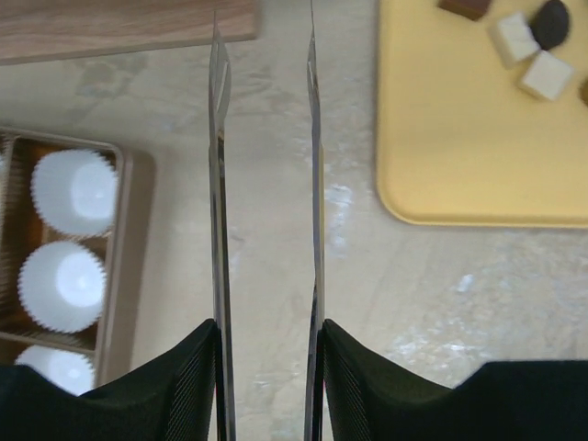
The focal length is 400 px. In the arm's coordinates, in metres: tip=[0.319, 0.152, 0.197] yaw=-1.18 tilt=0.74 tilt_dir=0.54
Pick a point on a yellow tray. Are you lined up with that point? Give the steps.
Yellow tray: pixel (478, 175)
Spot straight below the gripper: (300, 268)
Gap right in the image ≈ 0.141 m
Gap up in the image ≈ 0.074 m
Image right, in the arm's axes = (cos(yaw), sin(yaw)) = (cos(-1.18), sin(-1.18)) = (0.381, -0.925)
Image up, in the arm's axes = (-sin(yaw), cos(yaw)) = (0.925, 0.381)
Move = gap right * image right + gap up * image up = 0.141 * (0.381, -0.925) + 0.074 * (0.925, 0.381) = (0.122, -0.102) m
Target = tip + move = (0.319, 0.152) + (0.122, -0.102) = (0.441, 0.050) m
Length of the move = sqrt(0.122^2 + (-0.102)^2) = 0.159 m
Lined up (within 0.02 m)? 0.159 >= 0.02, so no
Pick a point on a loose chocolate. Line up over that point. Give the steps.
Loose chocolate: pixel (545, 75)
Spot straight below the gripper: (300, 268)
Gap right in the image ≈ 0.182 m
Gap up in the image ≈ 0.145 m
Image right, in the arm's axes = (cos(yaw), sin(yaw)) = (cos(-1.18), sin(-1.18)) = (0.381, -0.925)
Image up, in the arm's axes = (-sin(yaw), cos(yaw)) = (0.925, 0.381)
Move = gap right * image right + gap up * image up = 0.182 * (0.381, -0.925) + 0.145 * (0.925, 0.381) = (0.203, -0.113) m
Target = tip + move = (0.319, 0.152) + (0.203, -0.113) = (0.522, 0.039) m
Length of the move = sqrt(0.203^2 + (-0.113)^2) = 0.232 m
Lined up before the move (within 0.02 m)? 0.232 >= 0.02, so no
